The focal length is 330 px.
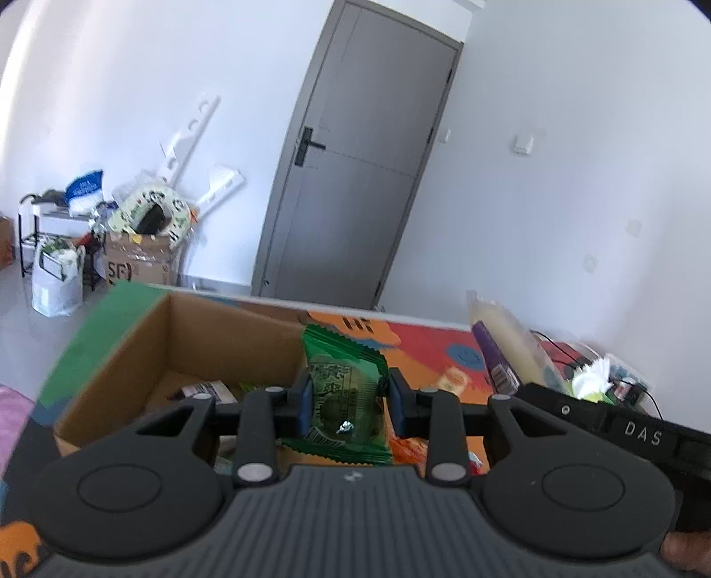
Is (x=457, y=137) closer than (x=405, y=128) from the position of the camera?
Yes

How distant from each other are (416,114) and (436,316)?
1235mm

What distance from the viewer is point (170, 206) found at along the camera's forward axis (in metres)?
1.360

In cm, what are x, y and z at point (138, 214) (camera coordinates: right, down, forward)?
(-102.8, -40.0, 131.7)

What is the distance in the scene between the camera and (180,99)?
1.391 m

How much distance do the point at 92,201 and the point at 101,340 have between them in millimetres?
1656

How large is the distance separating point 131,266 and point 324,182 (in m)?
1.175

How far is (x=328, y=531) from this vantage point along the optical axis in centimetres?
4.5

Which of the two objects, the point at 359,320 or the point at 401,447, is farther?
the point at 359,320

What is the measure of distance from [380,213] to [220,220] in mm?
978

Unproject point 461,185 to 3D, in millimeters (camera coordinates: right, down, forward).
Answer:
(564, -579, 1578)

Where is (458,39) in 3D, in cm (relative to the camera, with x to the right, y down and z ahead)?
(69.0, -168.3, 159.0)

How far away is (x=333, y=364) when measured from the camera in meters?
0.141

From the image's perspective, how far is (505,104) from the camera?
1284mm

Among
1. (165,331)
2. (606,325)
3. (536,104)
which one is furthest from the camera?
(536,104)

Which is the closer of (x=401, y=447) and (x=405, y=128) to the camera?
(x=401, y=447)

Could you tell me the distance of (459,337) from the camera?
2.195ft

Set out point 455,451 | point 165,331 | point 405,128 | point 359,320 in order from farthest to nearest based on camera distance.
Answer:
point 405,128, point 359,320, point 165,331, point 455,451

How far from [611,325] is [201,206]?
1.884 m

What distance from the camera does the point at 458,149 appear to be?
1.628 meters

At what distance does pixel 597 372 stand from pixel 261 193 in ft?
5.837

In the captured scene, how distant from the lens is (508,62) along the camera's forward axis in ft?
4.075

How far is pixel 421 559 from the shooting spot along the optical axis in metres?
0.038
